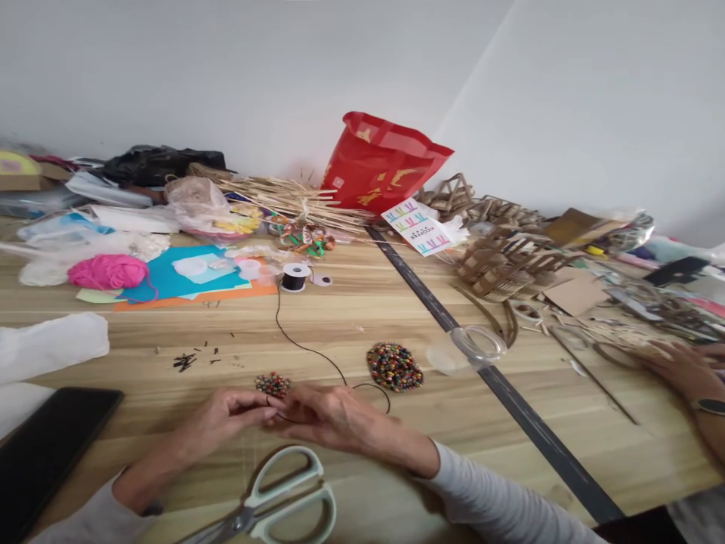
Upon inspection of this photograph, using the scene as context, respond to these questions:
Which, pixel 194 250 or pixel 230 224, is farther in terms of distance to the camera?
pixel 230 224

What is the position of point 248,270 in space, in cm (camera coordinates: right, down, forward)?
(-26.4, -0.4, 50.6)

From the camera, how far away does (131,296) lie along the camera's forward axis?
14.44 inches

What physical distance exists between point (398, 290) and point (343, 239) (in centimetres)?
30.5

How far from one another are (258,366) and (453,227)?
0.962m

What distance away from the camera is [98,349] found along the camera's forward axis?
27.4cm

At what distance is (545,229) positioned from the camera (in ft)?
4.977

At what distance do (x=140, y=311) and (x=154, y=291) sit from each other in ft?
0.202

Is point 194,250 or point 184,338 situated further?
point 194,250

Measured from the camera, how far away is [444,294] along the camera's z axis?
27.55 inches

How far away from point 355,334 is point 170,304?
14.49 inches

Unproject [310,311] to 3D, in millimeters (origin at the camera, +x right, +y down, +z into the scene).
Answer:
(-109, 110, 479)

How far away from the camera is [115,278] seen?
0.347m

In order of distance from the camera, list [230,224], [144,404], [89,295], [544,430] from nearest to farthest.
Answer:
[144,404], [89,295], [544,430], [230,224]

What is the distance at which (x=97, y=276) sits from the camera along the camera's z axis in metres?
0.334

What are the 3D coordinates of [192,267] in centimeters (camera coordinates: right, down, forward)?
(-37.8, -1.3, 46.3)

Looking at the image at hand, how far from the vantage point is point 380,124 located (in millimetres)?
699

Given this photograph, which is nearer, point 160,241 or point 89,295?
point 89,295

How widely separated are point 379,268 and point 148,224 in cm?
64.9

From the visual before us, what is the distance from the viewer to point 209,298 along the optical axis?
16.66 inches

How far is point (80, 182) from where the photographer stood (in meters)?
0.470

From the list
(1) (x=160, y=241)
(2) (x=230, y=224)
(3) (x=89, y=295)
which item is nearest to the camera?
(3) (x=89, y=295)

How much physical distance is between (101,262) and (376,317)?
0.550m
